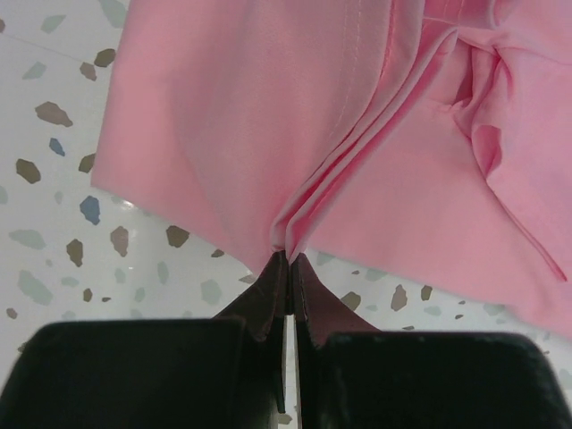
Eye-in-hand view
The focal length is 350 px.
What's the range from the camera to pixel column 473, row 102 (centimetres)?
20 cm
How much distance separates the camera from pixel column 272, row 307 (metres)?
0.09 m
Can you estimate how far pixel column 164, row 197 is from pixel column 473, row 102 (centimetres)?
19 cm
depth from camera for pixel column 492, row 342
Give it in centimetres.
3 cm
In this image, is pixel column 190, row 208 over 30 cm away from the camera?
no
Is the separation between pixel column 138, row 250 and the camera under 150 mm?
no
